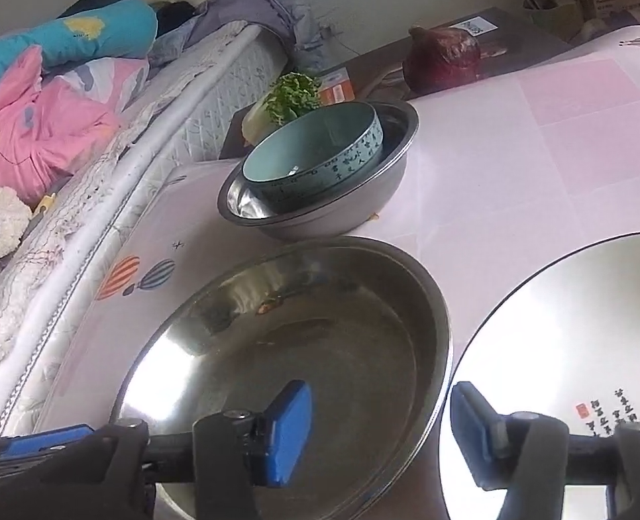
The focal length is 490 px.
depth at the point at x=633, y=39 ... 417 millimetres
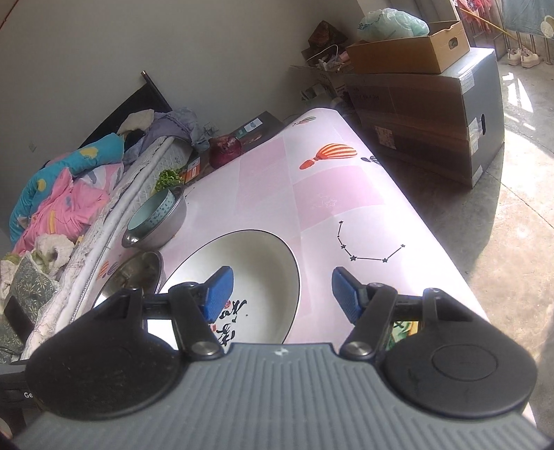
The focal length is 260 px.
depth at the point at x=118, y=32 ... 1260 millimetres
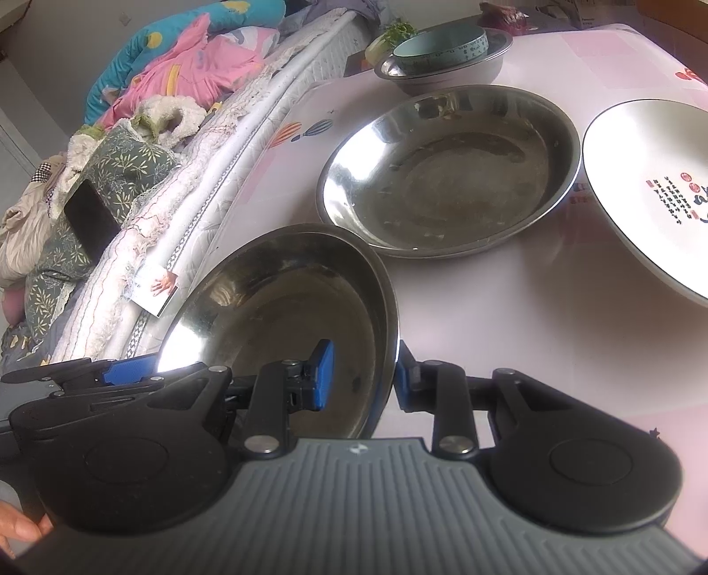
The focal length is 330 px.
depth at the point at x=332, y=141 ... 366 millimetres
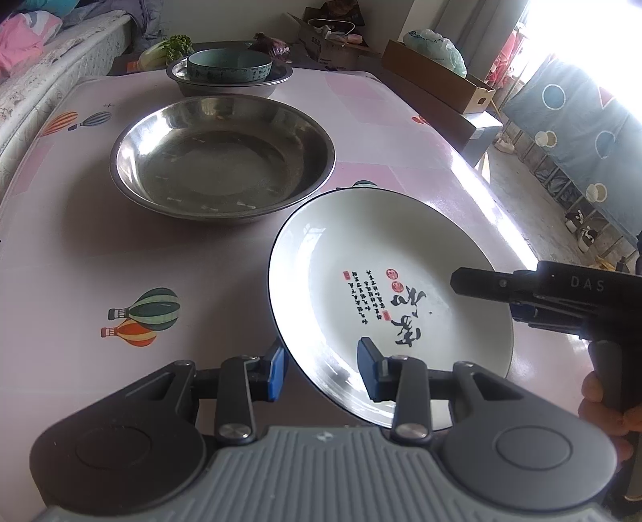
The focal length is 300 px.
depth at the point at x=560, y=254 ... 1320 millimetres
